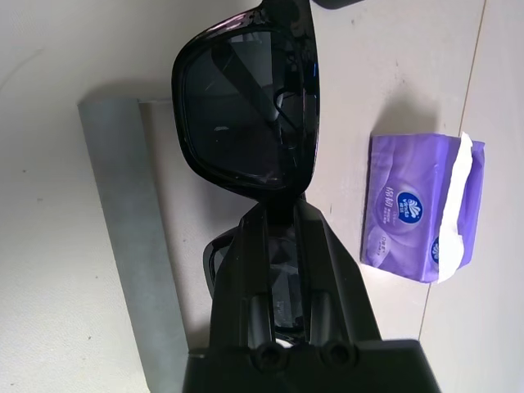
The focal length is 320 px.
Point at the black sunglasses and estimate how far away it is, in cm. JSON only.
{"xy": [246, 123], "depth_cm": 12.0}
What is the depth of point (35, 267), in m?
0.151
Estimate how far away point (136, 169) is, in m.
0.147
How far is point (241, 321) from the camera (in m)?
0.077
